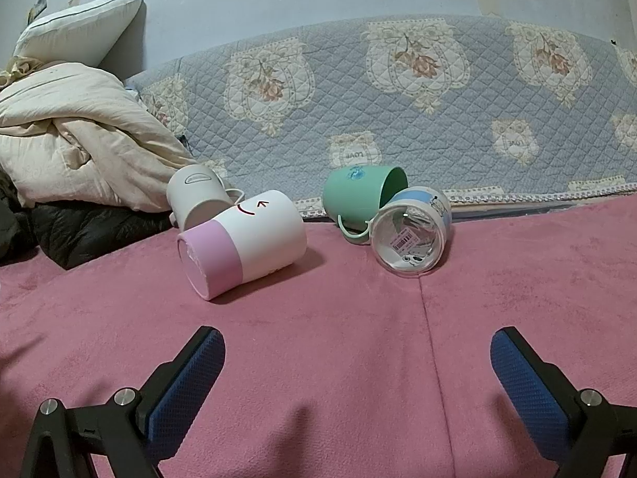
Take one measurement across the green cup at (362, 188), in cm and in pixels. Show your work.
Actual span ~ 9.0 cm
Edges: (337, 223), (380, 165)
Span in the image = sqrt((380 - 337)**2 + (223 - 165)**2) = 72 px
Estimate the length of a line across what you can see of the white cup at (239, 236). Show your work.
Actual span ~ 6.8 cm
Edges: (227, 209), (258, 278)
Span in the image = sqrt((258 - 227)**2 + (278 - 209)**2) = 76 px
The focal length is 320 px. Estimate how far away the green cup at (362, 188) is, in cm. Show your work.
Distance = focal length * actual span / span in the image = 320 * 9.0 / 72 = 40.0 cm
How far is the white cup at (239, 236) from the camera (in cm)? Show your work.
Distance = focal length * actual span / span in the image = 320 * 6.8 / 76 = 28.6 cm
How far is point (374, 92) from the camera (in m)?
0.539
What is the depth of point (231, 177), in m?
0.581
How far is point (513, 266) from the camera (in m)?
0.284
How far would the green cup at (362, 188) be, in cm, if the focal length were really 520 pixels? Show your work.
Distance = focal length * actual span / span in the image = 520 * 9.0 / 72 = 65.0 cm
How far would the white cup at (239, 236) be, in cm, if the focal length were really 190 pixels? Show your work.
Distance = focal length * actual span / span in the image = 190 * 6.8 / 76 = 17.0 cm
